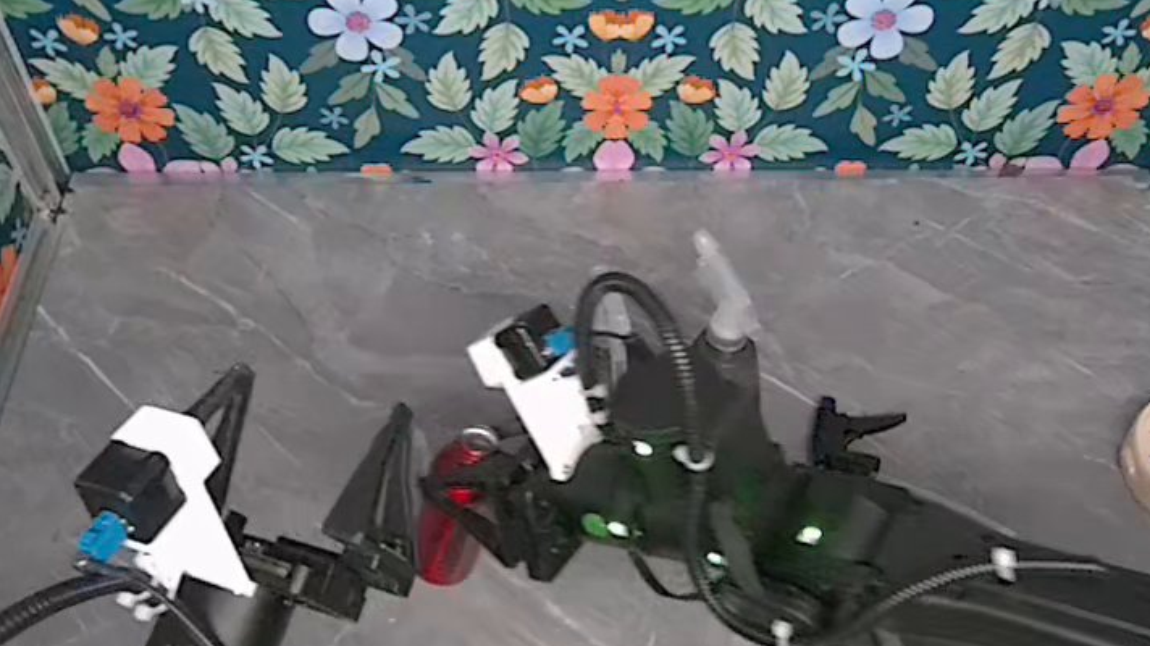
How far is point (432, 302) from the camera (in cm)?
113.7
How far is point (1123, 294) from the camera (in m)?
1.136
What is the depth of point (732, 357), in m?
0.934
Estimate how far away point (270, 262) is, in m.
1.167
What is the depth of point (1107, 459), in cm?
101.7
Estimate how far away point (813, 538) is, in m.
0.585
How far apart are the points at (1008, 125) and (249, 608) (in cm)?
97.3
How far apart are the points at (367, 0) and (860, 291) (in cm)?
54.5
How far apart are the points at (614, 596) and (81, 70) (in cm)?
72.5
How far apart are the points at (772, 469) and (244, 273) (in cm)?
70.1
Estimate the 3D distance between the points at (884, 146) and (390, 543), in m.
0.856
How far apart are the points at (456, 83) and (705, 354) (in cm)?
41.8
